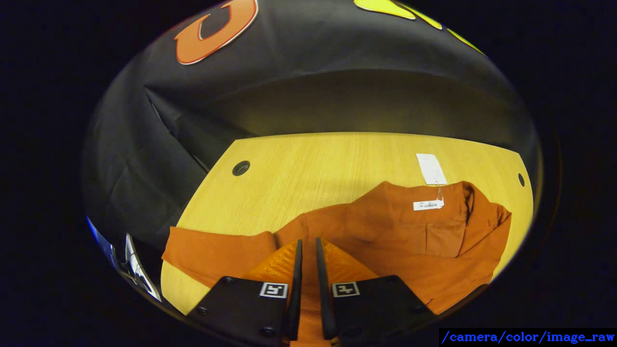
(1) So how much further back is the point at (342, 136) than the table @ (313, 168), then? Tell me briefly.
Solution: The extra depth of the point at (342, 136) over the table @ (313, 168) is 46 mm.
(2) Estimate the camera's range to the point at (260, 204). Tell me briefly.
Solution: From where the picture was taken, the point at (260, 204) is about 277 mm away.
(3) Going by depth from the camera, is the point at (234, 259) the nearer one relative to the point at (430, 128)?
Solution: yes
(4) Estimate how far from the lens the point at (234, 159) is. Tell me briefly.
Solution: From the viewpoint of this photo, the point at (234, 159) is 413 mm away.
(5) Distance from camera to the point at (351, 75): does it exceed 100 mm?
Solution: yes
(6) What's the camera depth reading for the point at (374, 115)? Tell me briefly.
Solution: The range from the camera to the point at (374, 115) is 287 mm.
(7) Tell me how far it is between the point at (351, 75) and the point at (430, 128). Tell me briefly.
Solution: The straight-line distance between the point at (351, 75) and the point at (430, 128) is 230 mm.
